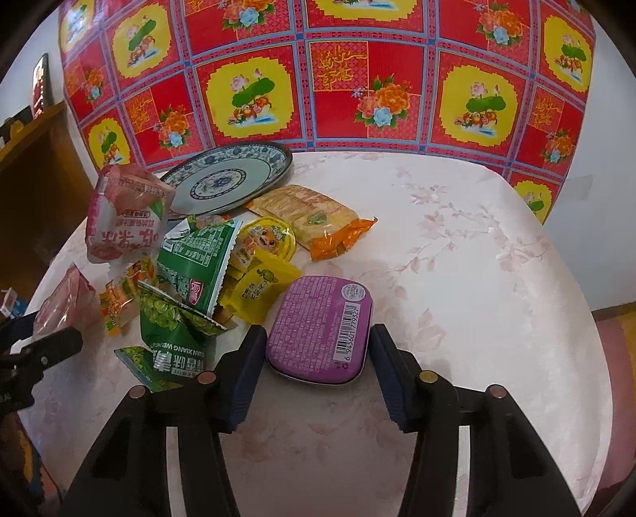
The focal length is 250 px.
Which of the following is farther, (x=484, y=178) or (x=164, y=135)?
(x=164, y=135)

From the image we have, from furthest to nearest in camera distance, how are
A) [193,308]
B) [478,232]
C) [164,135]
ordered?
[164,135] > [478,232] > [193,308]

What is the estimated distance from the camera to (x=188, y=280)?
12.0 cm

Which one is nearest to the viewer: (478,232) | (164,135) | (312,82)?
(478,232)

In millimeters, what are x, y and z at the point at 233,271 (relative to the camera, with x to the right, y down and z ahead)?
(-47, 7, 133)

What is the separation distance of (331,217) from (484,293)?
0.112m

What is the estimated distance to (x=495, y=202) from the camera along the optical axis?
0.191 meters

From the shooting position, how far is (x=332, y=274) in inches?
6.12

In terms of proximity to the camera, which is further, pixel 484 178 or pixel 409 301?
pixel 484 178

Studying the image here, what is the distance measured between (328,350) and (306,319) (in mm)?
19

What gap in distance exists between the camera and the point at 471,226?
171mm

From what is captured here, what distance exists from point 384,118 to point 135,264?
11.81 inches

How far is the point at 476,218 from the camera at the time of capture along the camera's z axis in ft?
0.581

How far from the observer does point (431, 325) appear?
0.123 m

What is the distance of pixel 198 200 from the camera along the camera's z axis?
0.229 metres

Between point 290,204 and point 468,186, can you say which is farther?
point 468,186

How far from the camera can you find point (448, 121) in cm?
24.2

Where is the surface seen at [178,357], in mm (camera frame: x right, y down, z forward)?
(-67, 46, 96)

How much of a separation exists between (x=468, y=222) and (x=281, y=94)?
0.813 ft

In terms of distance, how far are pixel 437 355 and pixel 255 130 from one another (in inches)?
12.36

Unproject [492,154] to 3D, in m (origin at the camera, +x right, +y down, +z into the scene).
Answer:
(0.243, -0.148, 0.257)

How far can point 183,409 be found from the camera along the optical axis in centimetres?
5.6
